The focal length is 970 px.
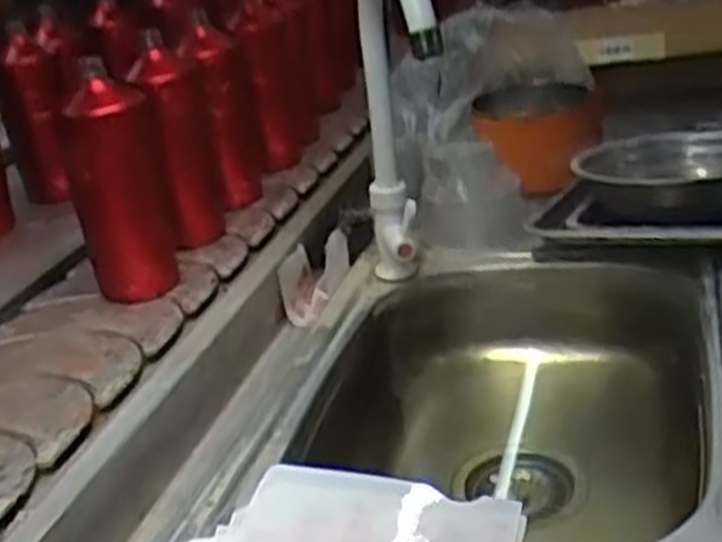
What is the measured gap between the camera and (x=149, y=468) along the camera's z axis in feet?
2.329

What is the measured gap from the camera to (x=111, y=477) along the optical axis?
65.6cm

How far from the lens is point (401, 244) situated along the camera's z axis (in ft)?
2.935

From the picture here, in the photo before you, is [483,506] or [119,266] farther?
[119,266]

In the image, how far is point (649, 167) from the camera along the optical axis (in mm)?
1082

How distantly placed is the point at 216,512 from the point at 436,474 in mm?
298

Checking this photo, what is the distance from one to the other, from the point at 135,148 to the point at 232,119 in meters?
0.261

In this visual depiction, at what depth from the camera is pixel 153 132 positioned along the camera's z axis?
0.948 metres

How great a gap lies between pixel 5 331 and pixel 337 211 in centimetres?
35.9

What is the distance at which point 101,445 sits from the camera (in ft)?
2.184

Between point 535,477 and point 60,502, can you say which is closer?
point 60,502

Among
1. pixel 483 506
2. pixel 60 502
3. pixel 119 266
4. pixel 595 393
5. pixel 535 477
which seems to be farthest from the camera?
pixel 119 266

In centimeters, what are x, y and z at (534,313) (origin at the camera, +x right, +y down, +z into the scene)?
(17.0, 4.2, 94.4)

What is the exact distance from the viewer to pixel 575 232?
91.3 centimetres

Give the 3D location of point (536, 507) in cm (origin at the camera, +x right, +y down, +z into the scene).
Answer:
(13.7, 18.4, 74.6)

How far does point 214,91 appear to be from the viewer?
3.566ft

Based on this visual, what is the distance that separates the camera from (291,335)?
93.7 cm

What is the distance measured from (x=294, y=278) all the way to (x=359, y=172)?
0.145 meters

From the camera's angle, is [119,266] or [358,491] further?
[119,266]

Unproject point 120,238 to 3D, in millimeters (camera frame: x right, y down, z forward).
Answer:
(-228, -31, 923)

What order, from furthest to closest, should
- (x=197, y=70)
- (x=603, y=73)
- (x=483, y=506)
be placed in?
(x=603, y=73)
(x=197, y=70)
(x=483, y=506)

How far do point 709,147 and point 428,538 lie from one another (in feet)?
2.256

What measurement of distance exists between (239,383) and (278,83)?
58.4 centimetres
